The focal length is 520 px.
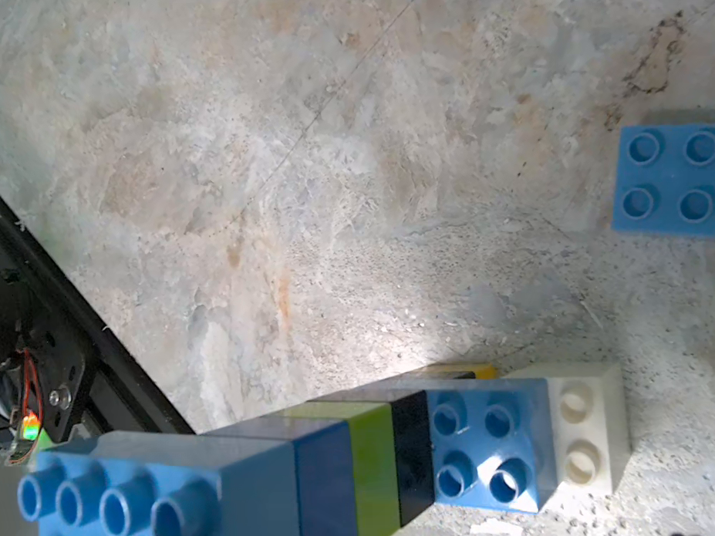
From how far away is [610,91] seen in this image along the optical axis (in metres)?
0.176

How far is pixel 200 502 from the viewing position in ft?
0.298

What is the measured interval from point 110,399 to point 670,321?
12.59 inches

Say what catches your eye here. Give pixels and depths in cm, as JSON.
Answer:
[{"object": "white leg", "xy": [584, 432], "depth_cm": 15.3}]

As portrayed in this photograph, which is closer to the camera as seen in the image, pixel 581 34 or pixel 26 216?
pixel 581 34

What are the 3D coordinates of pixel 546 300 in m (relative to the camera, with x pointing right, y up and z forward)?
(0.071, -0.011, 0.188)

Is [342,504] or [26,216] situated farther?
[26,216]

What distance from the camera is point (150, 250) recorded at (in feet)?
1.049

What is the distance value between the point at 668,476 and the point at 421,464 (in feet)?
0.294

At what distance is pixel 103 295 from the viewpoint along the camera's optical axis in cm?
34.6

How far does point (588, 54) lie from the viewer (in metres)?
0.180

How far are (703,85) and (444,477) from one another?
142 mm

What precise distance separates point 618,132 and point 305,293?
0.150 meters

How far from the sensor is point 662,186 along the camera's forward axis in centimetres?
15.2

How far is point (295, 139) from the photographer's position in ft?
0.842

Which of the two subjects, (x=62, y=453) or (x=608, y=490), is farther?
(x=608, y=490)

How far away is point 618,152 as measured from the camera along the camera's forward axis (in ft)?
0.571

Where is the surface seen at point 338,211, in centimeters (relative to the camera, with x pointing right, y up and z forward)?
(-0.7, 2.4, 24.2)
